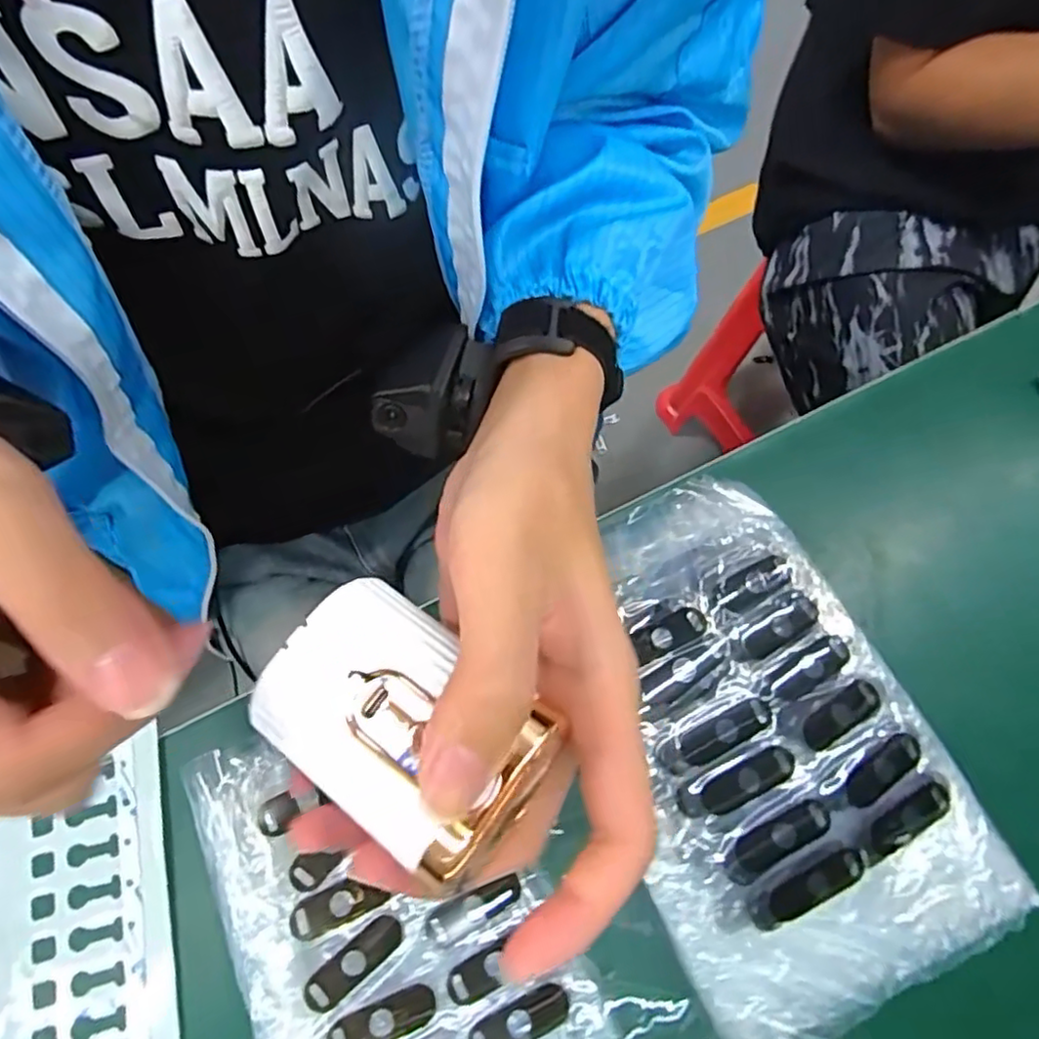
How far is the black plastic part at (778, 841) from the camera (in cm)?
25.0
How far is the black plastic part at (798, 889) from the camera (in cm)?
24.8
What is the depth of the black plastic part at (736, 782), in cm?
25.6
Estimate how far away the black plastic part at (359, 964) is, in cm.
24.9
